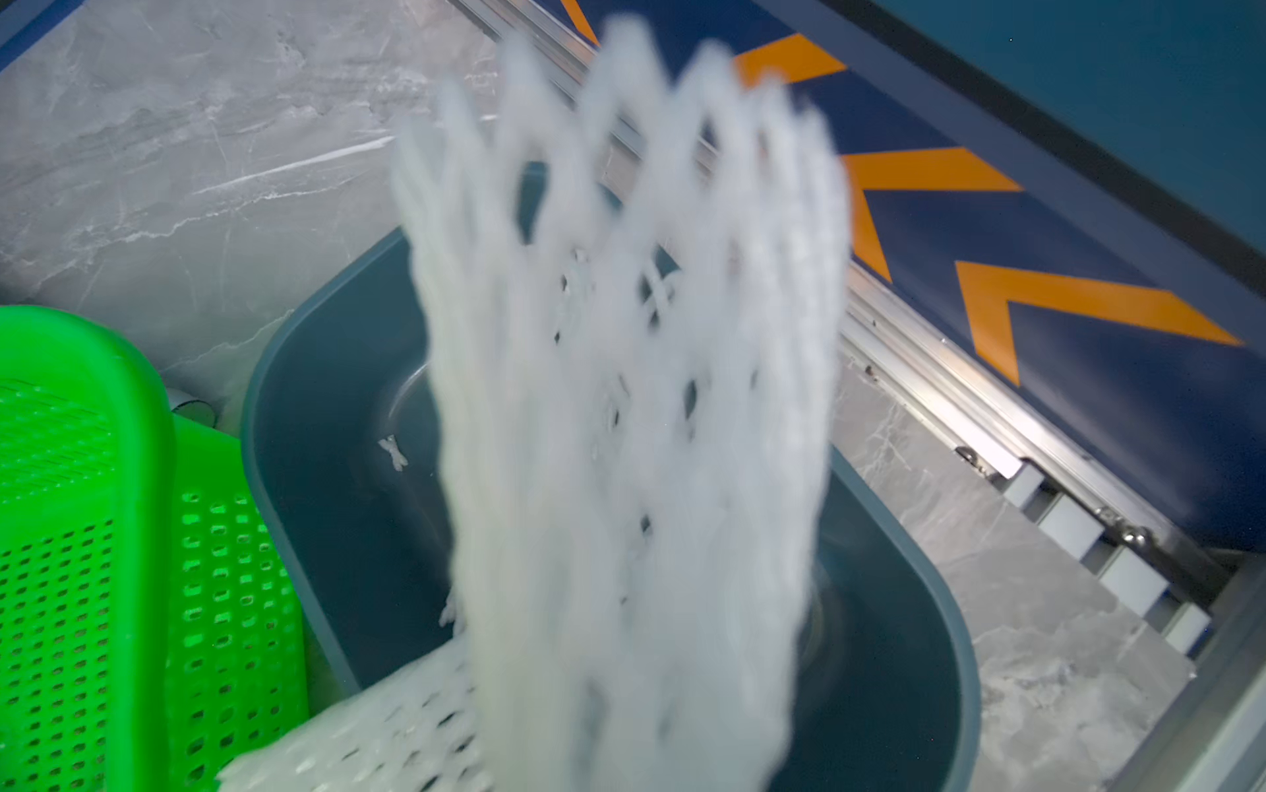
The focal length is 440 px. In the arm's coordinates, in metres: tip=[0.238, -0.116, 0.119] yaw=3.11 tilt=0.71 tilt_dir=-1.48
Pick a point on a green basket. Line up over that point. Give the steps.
Green basket: pixel (147, 589)
Going straight down, the gripper lands at: (647, 569)
Offset right in the picture ≈ -0.130 m
Offset up in the picture ≈ 0.004 m
Picture right, in the arm's axes = (cos(yaw), sin(yaw)) = (cos(3.11), sin(3.11)) = (-1.000, 0.032)
Picture up, in the arm's axes = (-sin(yaw), cos(yaw)) = (-0.032, -1.000)
Move = offset right * picture right + offset up * picture up = -0.130 * (-1.000, 0.032) + 0.004 * (-0.032, -1.000) = (0.130, -0.008) m
Goal = tip + move = (0.238, -0.116) + (0.130, -0.008) = (0.368, -0.124) m
Distance to move = sqrt(0.130^2 + (-0.008)^2) = 0.130 m
Lined up before the move (within 0.02 m)? 0.130 >= 0.02, so no
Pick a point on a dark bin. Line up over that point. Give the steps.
Dark bin: pixel (358, 518)
Going straight down, the gripper lands at: (647, 569)
Offset right in the picture ≈ -0.116 m
Offset up in the picture ≈ 0.020 m
Picture right, in the arm's axes = (cos(yaw), sin(yaw)) = (cos(3.11), sin(3.11)) = (-1.000, 0.032)
Picture up, in the arm's axes = (-sin(yaw), cos(yaw)) = (-0.032, -1.000)
Move = offset right * picture right + offset up * picture up = -0.116 * (-1.000, 0.032) + 0.020 * (-0.032, -1.000) = (0.115, -0.024) m
Goal = tip + move = (0.238, -0.116) + (0.115, -0.024) = (0.353, -0.140) m
Distance to move = sqrt(0.115^2 + (-0.024)^2) = 0.117 m
Lined up before the move (within 0.02 m)? 0.117 >= 0.02, so no
